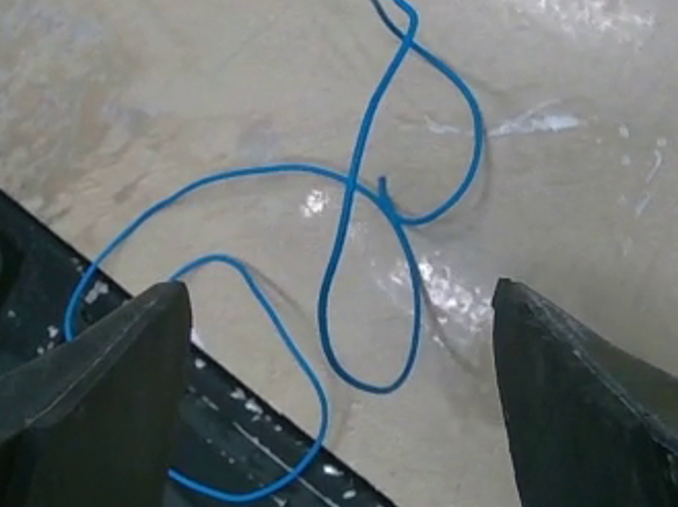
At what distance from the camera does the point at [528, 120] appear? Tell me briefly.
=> It's 22.9 cm away.
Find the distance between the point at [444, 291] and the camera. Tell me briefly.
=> The camera is 24.0 cm from the point at [444, 291].
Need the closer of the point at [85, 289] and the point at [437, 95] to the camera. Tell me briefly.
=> It looks like the point at [437, 95] is nearer.
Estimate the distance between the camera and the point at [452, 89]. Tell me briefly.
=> Maybe 24.0 cm.
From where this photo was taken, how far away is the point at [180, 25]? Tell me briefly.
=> About 28.7 cm.
